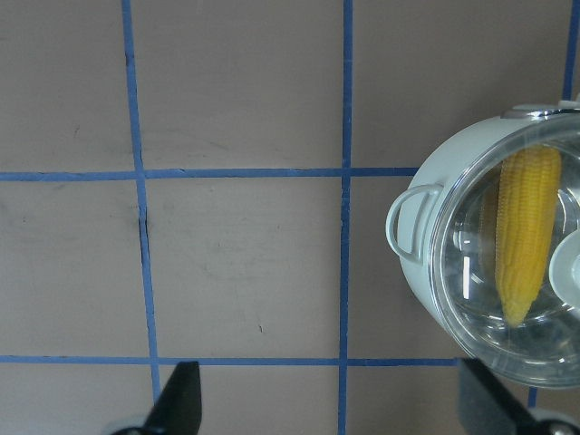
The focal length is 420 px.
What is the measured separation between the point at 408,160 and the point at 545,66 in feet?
0.572

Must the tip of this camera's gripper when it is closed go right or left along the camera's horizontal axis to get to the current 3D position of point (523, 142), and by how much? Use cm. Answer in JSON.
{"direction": "right", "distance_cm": 17.5}

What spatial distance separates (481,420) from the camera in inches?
4.96

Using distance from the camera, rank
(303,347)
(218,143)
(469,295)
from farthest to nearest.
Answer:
1. (303,347)
2. (218,143)
3. (469,295)

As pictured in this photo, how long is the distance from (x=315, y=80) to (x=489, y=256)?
10.51 inches

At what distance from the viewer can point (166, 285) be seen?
510 mm

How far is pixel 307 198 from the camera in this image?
48.5cm

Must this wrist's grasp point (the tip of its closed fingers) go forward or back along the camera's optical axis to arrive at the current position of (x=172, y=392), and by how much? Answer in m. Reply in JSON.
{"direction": "back", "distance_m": 0.038}

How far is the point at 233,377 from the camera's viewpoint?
0.530 m

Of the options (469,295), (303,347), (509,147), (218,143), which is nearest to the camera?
(509,147)

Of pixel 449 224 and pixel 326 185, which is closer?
pixel 449 224

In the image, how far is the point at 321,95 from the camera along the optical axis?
0.462m

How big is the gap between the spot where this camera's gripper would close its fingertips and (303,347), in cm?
37.4

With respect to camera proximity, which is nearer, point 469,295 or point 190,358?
point 469,295

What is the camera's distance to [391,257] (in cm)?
49.5

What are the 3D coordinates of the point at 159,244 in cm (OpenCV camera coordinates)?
(-16.0, 3.3, 50.0)

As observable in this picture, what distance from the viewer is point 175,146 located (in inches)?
18.80

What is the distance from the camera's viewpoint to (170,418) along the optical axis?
0.112m

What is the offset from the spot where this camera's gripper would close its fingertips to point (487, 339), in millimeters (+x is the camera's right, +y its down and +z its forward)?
(168, 56, 229)

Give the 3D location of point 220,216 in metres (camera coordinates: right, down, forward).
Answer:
(-0.086, -0.001, 0.491)

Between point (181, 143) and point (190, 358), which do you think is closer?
point (181, 143)

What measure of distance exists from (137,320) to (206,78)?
30.3cm

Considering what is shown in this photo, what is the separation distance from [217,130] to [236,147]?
0.094 ft

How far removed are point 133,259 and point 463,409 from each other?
44.2cm

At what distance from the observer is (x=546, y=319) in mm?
423

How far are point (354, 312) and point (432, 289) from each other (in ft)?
0.536

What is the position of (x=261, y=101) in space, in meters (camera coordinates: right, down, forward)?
(-0.036, -0.127, 0.465)
